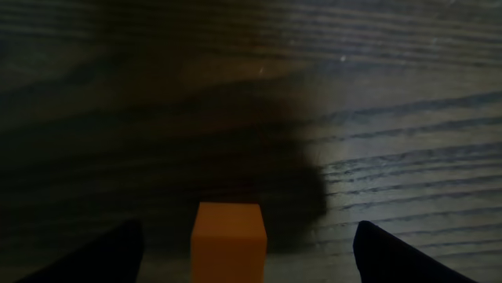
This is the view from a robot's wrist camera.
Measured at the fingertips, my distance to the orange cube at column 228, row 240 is 0.7 inches.
